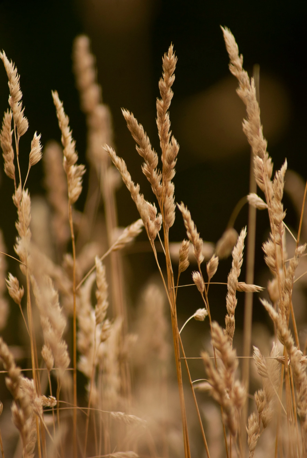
In real life, the wheat-like seed head near column 68, row 152 is about 5 cm long.
The pale beige seed head near column 100, row 291 lies at roughly 17 cm from the camera.
Measured in 3D, the distance from the slender vertical stalk near column 249, row 281 to the pale beige seed head near column 100, row 291 is 10 cm.
The physical length of the pale beige seed head near column 100, row 291 comes to roughly 3 cm.
From the camera's viewpoint, the farther of the wheat-like seed head near column 68, row 152 and the slender vertical stalk near column 249, row 281 is the slender vertical stalk.
